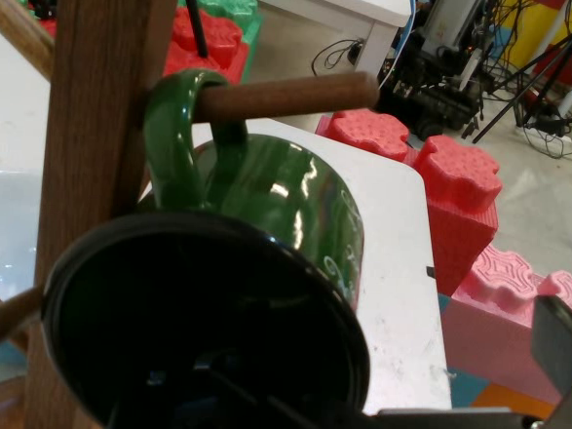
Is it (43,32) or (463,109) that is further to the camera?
(463,109)

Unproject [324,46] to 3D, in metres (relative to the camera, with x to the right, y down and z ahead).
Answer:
(0.174, -0.751, 2.634)

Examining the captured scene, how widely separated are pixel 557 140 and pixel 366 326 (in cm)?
227.7

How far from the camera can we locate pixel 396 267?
58.7 centimetres

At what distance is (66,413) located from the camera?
250mm

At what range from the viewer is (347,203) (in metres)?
0.195

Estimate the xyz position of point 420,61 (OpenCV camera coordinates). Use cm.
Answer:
(46.1, -52.4, 202.6)

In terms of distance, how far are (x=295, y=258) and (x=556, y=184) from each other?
2.290 m

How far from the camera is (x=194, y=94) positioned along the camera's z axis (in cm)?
15.7

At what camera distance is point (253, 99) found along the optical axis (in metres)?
0.155

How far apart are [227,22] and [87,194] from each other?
96.9 centimetres

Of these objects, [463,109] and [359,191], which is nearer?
[359,191]

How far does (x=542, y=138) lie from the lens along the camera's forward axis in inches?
96.61

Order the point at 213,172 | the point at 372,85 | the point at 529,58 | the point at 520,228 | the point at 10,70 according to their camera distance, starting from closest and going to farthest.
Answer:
the point at 372,85, the point at 213,172, the point at 10,70, the point at 520,228, the point at 529,58

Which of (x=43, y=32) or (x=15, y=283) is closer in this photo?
(x=43, y=32)

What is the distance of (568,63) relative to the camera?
113.05 inches

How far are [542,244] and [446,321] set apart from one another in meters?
1.012

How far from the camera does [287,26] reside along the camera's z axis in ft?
8.807

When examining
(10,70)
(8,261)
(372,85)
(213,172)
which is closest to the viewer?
(372,85)

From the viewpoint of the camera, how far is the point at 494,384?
1.079 m

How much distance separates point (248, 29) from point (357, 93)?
107.3cm

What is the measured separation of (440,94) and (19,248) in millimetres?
1828

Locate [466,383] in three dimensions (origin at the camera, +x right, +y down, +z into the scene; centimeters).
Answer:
(33.2, 31.2, 109.1)
